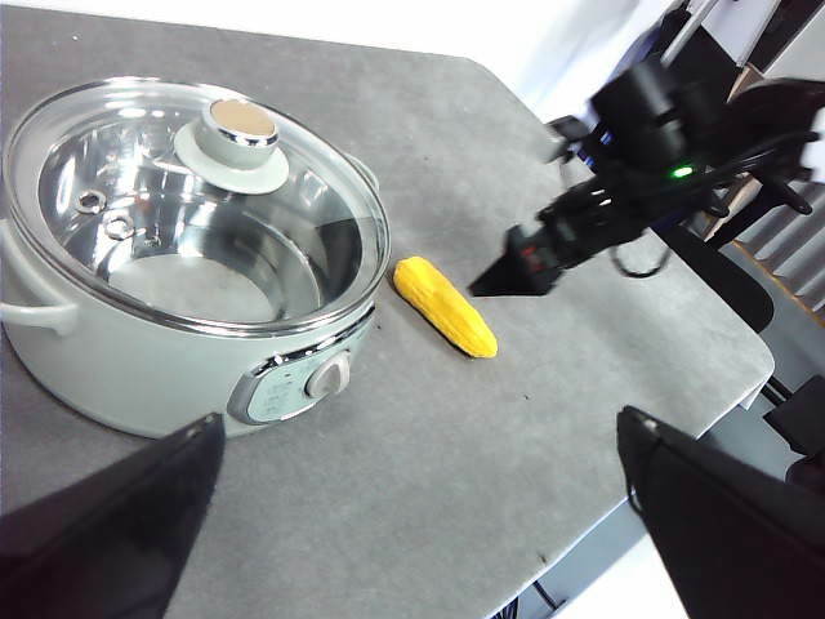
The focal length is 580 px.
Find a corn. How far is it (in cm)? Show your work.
Location: (445, 304)
Edge pixels: (398, 261), (493, 356)
Apparent size = √((493 - 398)² + (356 - 261)²) = 134 px
True size ≈ 13.8 cm
Depth = focal length × true size / apparent size = 580 × 13.8 / 134 = 59.7 cm
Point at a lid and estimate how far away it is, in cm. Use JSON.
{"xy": [194, 208], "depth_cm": 47.1}
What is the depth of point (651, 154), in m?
0.45
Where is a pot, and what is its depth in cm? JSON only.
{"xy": [181, 334], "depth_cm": 31.0}
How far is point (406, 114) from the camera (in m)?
0.89
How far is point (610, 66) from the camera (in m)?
1.55
